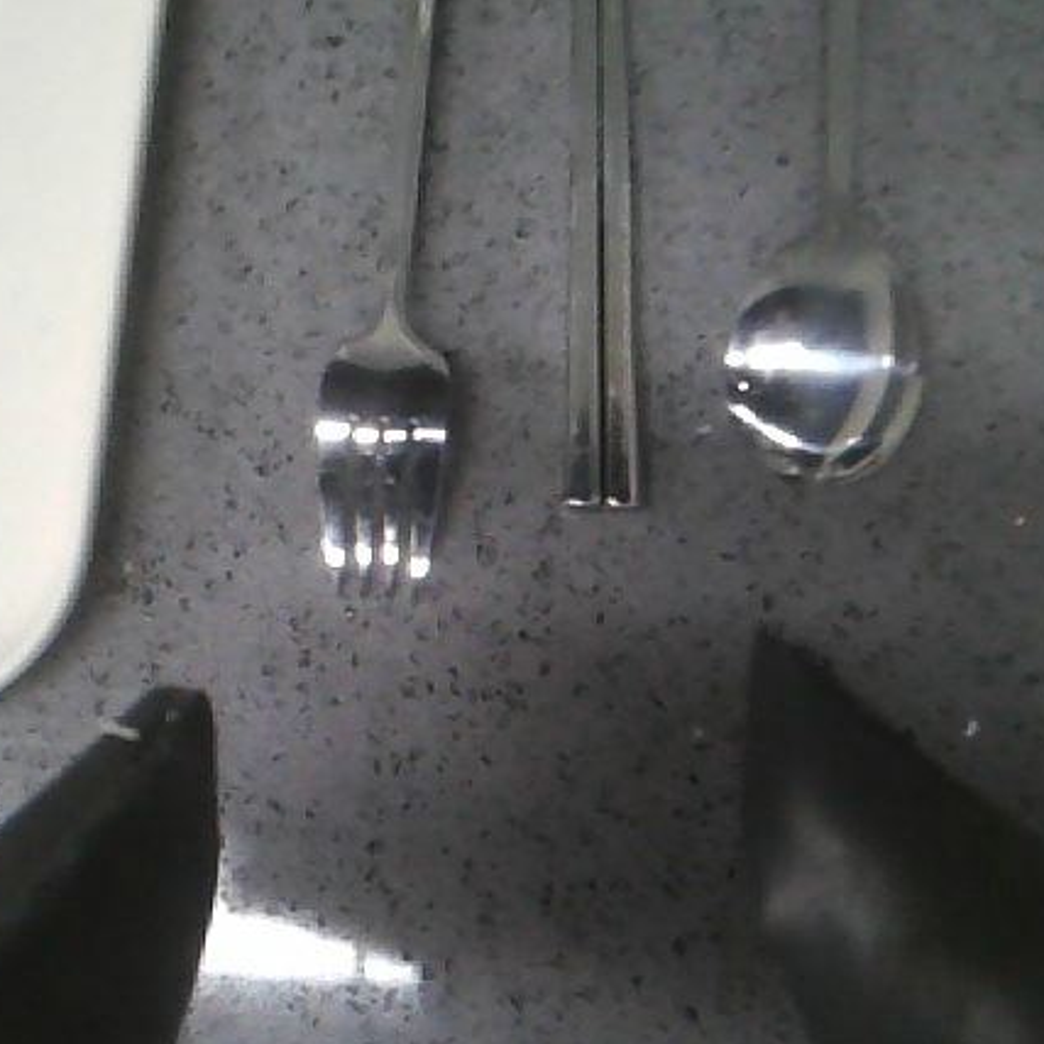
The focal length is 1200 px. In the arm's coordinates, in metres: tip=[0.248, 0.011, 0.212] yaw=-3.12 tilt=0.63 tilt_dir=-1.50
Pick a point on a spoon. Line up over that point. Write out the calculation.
Spoon: pixel (822, 350)
Where the gripper would land: (515, 768)
Gap right in the image ≈ 0.062 m
Gap up in the image ≈ 0.078 m
Image right, in the arm's axes = (cos(yaw), sin(yaw)) = (cos(-3.12), sin(-3.12)) = (-1.000, -0.022)
Image up, in the arm's axes = (-sin(yaw), cos(yaw)) = (0.022, -1.000)
Move = gap right · image right + gap up · image up = 0.062 · (-1.000, -0.022) + 0.078 · (0.022, -1.000) = (-0.060, -0.079) m
Target = tip + move = (0.248, 0.011) + (-0.060, -0.079) = (0.188, -0.068) m
Length of the move = √((-0.060)² + (-0.079)²) = 0.099 m
Lined up to begin with (within 0.02 m)? 0.099 ≥ 0.02, so no
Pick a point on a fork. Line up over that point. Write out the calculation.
Fork: pixel (382, 429)
Where the gripper would land: (515, 768)
Gap right in the image ≈ -0.024 m
Gap up in the image ≈ 0.064 m
Image right, in the arm's axes = (cos(yaw), sin(yaw)) = (cos(-3.12), sin(-3.12)) = (-1.000, -0.022)
Image up, in the arm's axes = (-sin(yaw), cos(yaw)) = (0.022, -1.000)
Move = gap right · image right + gap up · image up = -0.024 · (-1.000, -0.022) + 0.064 · (0.022, -1.000) = (0.025, -0.063) m
Target = tip + move = (0.248, 0.011) + (0.025, -0.063) = (0.273, -0.052) m
Length of the move = √(0.025² + (-0.063)²) = 0.068 m
Lined up to begin with (within 0.02 m)? 0.068 ≥ 0.02, so no
